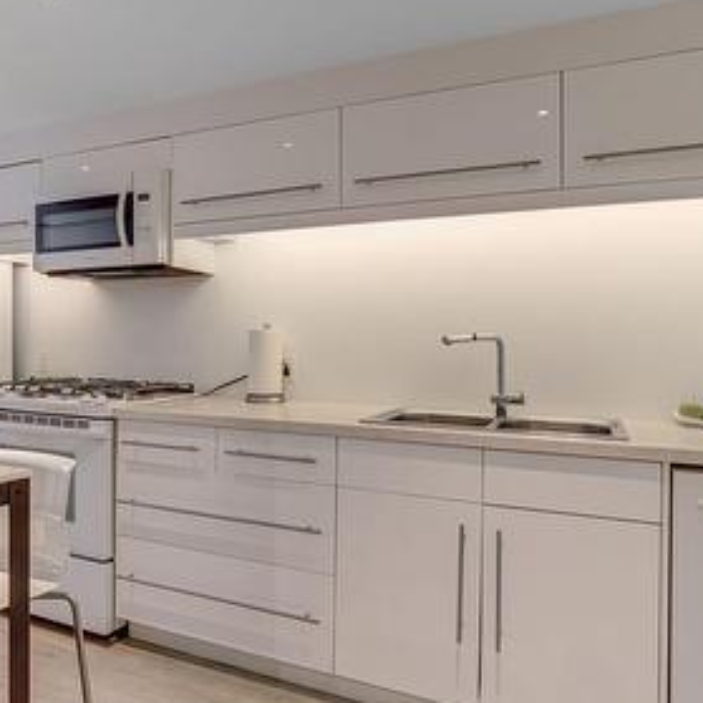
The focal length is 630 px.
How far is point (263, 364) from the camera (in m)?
2.684
